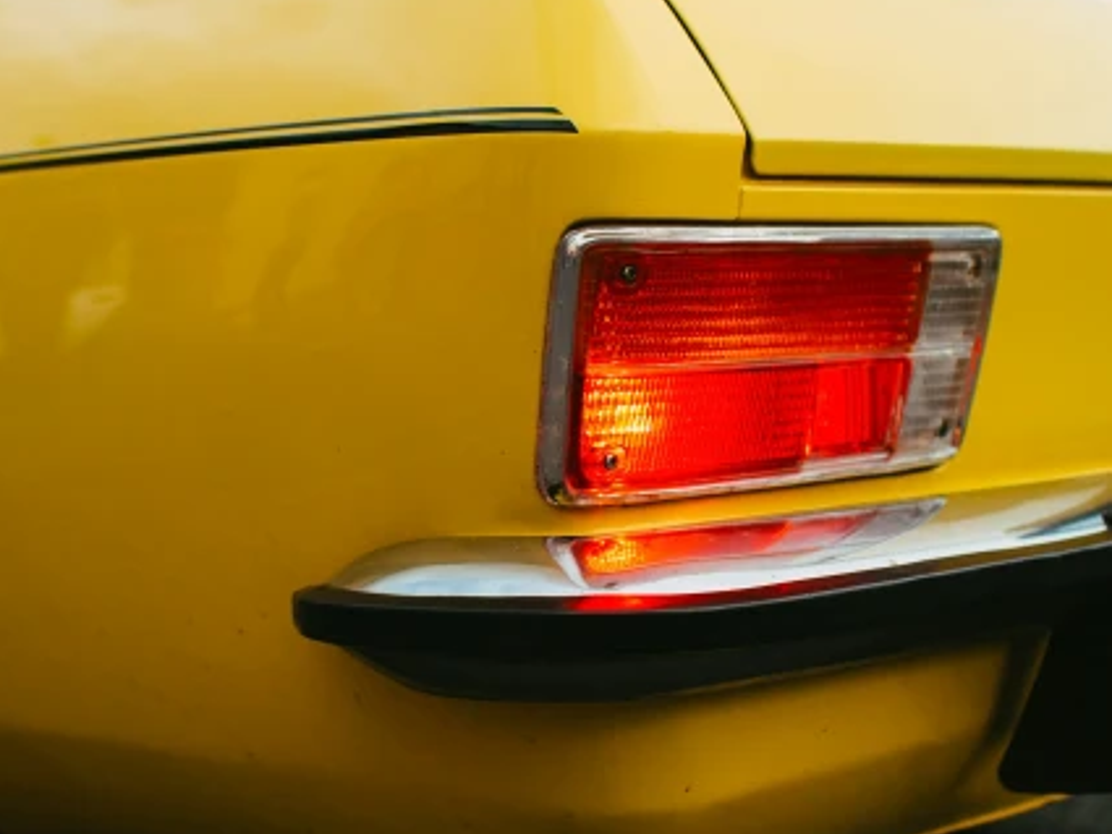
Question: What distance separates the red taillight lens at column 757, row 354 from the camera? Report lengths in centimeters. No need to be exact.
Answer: The depth is 188 cm.

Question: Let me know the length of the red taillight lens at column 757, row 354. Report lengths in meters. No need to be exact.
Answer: Looks like 0.29 m.

